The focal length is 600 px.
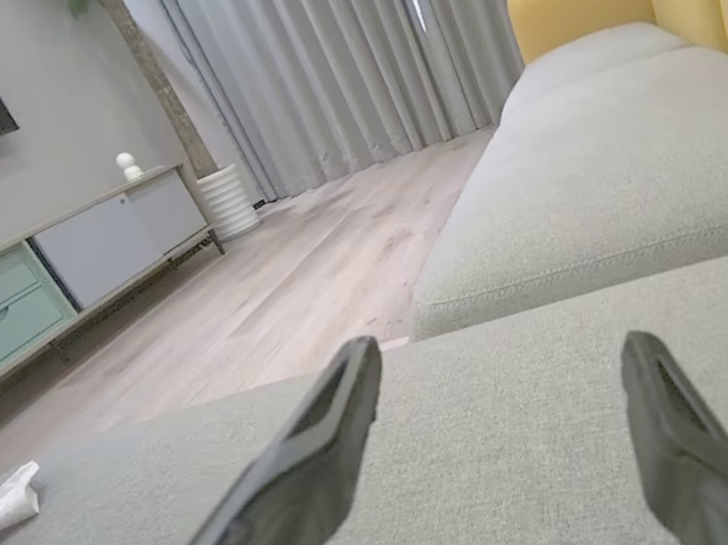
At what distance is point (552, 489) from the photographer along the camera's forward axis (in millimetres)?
252

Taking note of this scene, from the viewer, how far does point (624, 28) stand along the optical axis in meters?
2.187

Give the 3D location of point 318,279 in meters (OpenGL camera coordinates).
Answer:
(-0.149, -0.025, -2.166)

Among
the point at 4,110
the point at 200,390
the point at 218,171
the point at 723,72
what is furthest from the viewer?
the point at 218,171

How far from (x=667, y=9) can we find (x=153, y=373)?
2.051 m

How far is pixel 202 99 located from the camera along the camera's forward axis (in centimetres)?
409.9

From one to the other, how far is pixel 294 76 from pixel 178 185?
1.197m

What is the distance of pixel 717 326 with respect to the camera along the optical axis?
0.304m

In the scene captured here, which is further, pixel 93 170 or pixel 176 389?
pixel 93 170

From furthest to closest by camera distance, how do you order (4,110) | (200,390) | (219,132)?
(219,132) > (4,110) > (200,390)

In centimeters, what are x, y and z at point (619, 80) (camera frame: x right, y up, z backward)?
(53.0, 40.7, -120.5)

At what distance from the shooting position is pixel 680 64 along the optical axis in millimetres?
1137

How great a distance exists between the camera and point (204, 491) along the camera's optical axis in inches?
15.57

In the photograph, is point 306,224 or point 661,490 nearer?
point 661,490

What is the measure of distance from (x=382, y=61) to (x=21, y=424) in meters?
2.635

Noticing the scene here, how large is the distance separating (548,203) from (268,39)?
11.577 feet

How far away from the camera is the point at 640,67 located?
4.177ft

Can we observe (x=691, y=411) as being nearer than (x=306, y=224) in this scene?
Yes

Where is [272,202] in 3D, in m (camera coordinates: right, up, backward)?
(-0.588, 0.463, -4.267)

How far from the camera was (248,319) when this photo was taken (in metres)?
2.086

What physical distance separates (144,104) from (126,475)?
137.14 inches

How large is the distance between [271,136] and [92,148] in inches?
45.01

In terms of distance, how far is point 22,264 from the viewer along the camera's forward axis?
7.711ft
